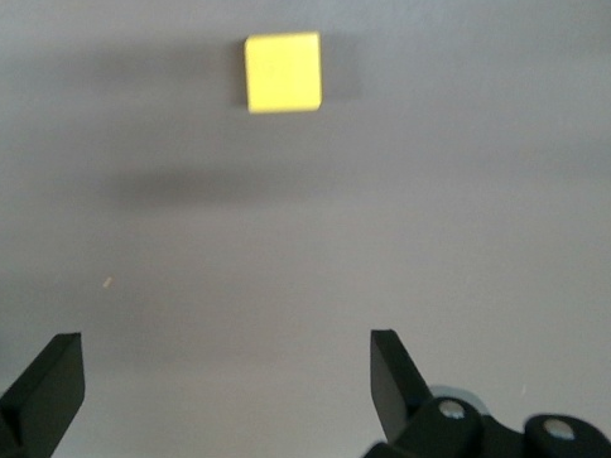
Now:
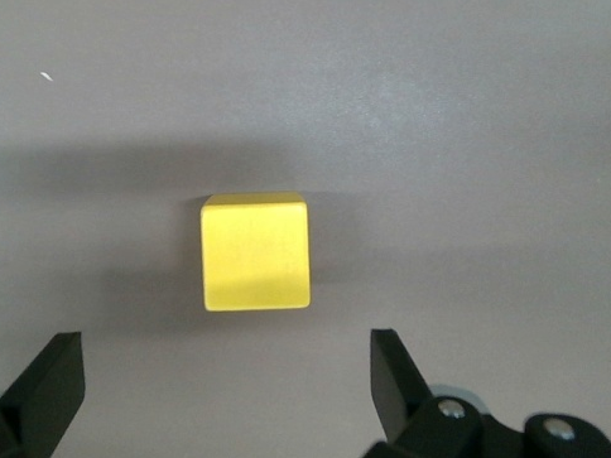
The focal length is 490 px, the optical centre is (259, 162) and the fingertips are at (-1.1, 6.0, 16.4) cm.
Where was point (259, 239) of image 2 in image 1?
[285, 60]
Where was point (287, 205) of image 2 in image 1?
[305, 35]
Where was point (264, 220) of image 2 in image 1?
[288, 47]
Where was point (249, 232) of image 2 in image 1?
[278, 56]
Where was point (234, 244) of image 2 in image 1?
[267, 63]
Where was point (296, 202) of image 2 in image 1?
[311, 33]
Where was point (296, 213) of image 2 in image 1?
[311, 41]
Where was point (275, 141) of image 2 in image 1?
out of view
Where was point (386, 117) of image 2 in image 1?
out of view
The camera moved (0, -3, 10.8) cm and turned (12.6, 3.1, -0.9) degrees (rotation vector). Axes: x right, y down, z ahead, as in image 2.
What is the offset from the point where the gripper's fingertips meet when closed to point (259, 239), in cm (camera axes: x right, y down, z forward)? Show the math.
Same point in image 1: (285, 60)
Lens distortion: small
Corrected for the turn = (285, 60) rotated by (-12.6, -3.1, 0.9) degrees = (259, 169)
Parallax in y = 169 - 239 = -70 px
Pixels from centre = 169 - 162 = 7 px
Depth = (focal length × move down - pixels from centre × move ahead) / parallax = (490 × (-3) - 7 × 10.8) / (-70) = (-1470 - 75.6) / (-70) = -1545.6 / (-70) = 22.1 cm
Right of the camera = (x - centre x) × depth / focal length = (259 - 259) × 22.1 / 490 = 0.0 cm
Down from the camera = (y - centre y) × depth / focal length = (239 - 162) × 22.1 / 490 = 3.5 cm
Offset = (right, down, depth) - fingertips = (0.0, 3.5, 22.1) - (-1.1, 6.0, 16.4) = (1.1, -2.5, 5.7) cm
Is that point where the fingertips would close? no
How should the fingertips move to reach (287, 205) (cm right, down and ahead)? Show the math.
Same point in image 1: (305, 35)
Lens distortion: small
Corrected for the turn = (305, 35) rotated by (-12.6, -3.1, 0.9) degrees = (278, 146)
Parallax in y = 146 - 205 = -59 px
Pixels from centre = 146 - 162 = -16 px
Depth = (focal length × move down - pixels from centre × move ahead) / parallax = (490 × (-3) - (-16) × 10.8) / (-59) = (-1470 - (-172.8)) / (-59) = -1297.2 / (-59) = 22.0 cm
Right of the camera = (x - centre x) × depth / focal length = (287 - 259) × 22.0 / 490 = 1.3 cm
Down from the camera = (y - centre y) × depth / focal length = (205 - 162) × 22.0 / 490 = 1.9 cm
Offset = (right, down, depth) - fingertips = (1.3, 1.9, 22.0) - (-1.1, 6.0, 16.4) = (2.4, -4.1, 5.6) cm
Is that point where the fingertips would close? no
